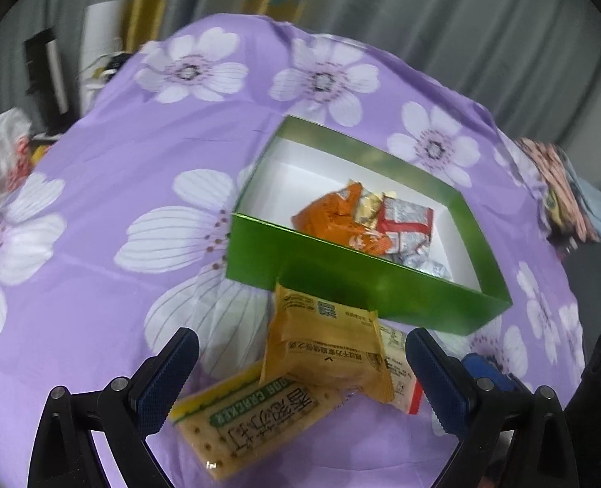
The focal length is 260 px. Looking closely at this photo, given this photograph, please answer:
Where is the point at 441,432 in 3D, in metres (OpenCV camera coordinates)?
(0.121, 0.159, 0.148)

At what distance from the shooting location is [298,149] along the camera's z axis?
31.4 centimetres

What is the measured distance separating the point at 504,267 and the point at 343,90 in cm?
47.7

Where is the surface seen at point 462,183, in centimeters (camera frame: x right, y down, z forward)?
(37.7, -14.6, 50.1)

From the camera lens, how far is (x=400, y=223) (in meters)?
0.244

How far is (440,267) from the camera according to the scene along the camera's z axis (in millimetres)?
223

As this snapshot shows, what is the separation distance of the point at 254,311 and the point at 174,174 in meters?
0.177

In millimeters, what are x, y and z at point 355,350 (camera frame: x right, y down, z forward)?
(33, 62, 139)

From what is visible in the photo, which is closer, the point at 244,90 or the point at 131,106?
the point at 131,106

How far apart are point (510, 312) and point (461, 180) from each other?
33.8cm

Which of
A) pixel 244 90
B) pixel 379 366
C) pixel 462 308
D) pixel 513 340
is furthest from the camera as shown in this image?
pixel 244 90

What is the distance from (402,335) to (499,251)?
14.53 inches

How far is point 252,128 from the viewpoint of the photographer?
0.372 metres

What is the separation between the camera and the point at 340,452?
0.417 feet

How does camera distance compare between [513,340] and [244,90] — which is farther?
[244,90]

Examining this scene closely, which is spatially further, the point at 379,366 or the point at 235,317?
the point at 235,317

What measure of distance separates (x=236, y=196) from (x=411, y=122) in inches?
17.87

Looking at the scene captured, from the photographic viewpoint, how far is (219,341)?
0.528 feet

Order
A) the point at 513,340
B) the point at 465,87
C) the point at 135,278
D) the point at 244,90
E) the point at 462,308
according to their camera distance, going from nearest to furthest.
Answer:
the point at 135,278 < the point at 462,308 < the point at 513,340 < the point at 244,90 < the point at 465,87

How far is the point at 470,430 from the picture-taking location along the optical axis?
4.2cm

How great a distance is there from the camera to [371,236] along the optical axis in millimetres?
194

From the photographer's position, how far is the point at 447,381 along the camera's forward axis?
0.215 feet

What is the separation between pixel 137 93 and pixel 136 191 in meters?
0.261
